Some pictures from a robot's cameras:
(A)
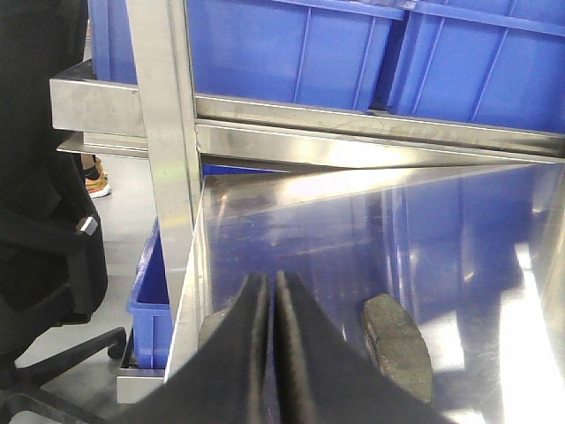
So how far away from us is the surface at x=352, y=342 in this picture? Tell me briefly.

That's 0.321 m.

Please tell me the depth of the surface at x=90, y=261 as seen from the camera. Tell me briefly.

Close to 0.905 m.

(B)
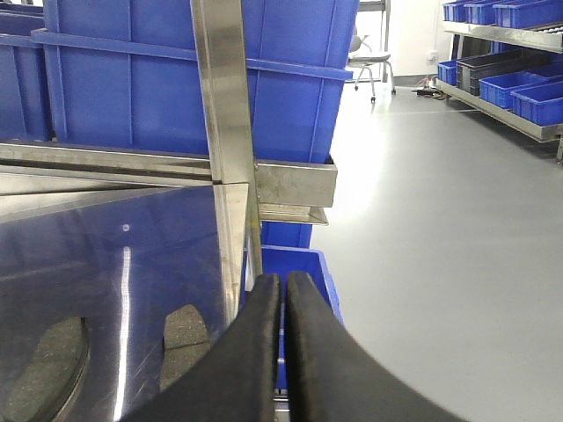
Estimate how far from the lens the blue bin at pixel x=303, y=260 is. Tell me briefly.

Close to 1.212 m.

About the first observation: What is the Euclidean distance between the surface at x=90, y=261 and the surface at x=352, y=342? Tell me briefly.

They're about 0.724 m apart.

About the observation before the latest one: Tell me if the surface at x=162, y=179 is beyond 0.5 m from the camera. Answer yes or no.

Yes.

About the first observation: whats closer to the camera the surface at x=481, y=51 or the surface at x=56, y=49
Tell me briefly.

The nearer one is the surface at x=481, y=51.

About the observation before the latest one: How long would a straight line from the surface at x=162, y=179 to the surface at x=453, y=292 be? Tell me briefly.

Best guess: 0.394 m.

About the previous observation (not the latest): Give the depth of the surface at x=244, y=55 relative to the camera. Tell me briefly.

That's 0.670 m.

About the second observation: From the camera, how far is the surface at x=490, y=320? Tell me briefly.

That's 1.618 m.

